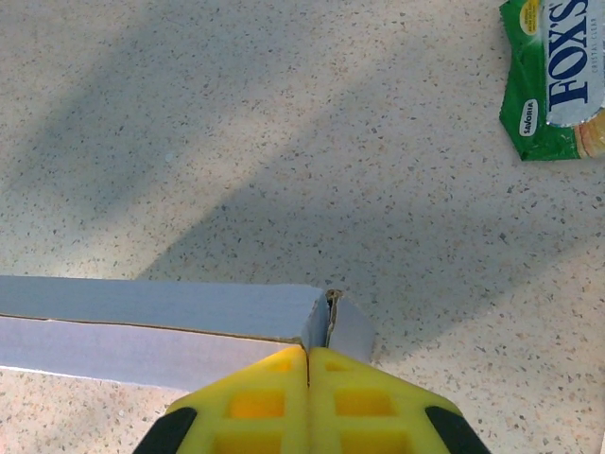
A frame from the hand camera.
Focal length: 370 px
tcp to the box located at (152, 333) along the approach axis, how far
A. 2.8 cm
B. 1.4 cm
B

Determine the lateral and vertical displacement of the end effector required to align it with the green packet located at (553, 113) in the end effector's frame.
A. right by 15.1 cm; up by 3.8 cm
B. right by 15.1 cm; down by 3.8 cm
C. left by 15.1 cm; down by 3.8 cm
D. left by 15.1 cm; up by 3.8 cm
A

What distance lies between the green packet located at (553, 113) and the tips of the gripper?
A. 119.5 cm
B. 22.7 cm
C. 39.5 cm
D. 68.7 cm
B

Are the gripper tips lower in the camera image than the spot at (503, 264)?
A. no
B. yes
B

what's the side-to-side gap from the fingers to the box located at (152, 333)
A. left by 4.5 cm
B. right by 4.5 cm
A

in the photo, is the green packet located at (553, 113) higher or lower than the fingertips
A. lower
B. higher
B

